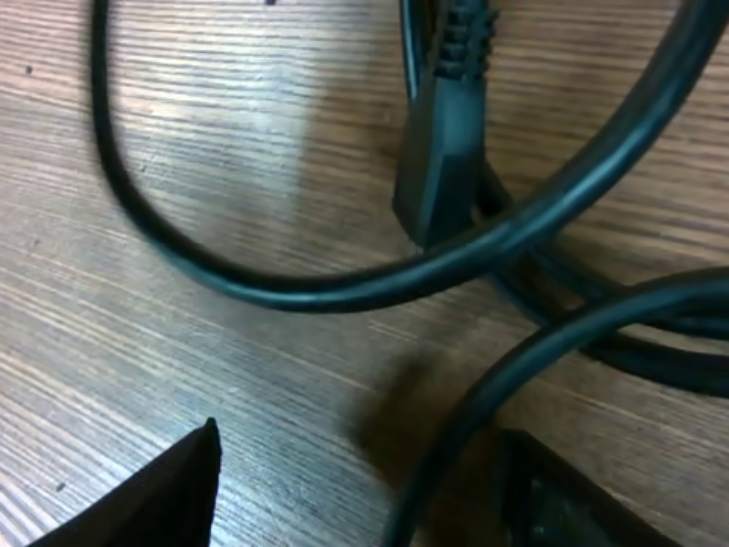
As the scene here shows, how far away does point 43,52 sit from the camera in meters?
0.193

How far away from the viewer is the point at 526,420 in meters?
0.101

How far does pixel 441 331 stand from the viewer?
111 millimetres

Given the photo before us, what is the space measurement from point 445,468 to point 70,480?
114 millimetres

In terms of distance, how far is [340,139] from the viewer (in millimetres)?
131

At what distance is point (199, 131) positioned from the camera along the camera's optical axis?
0.151 m

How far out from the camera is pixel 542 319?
3.93 inches

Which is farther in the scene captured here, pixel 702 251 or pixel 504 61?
pixel 504 61

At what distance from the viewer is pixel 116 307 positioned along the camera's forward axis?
5.94 inches

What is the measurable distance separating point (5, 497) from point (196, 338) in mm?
86

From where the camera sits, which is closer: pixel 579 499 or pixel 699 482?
pixel 579 499

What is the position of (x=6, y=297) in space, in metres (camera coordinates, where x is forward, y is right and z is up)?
(0.172, -0.126, -0.008)

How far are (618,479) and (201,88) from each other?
152 millimetres

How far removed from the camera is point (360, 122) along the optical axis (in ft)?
0.425

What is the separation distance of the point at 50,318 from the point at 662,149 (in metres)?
0.181

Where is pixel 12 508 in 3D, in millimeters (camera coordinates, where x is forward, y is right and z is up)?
(152, -109, -73)

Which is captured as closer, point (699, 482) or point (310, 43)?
point (699, 482)
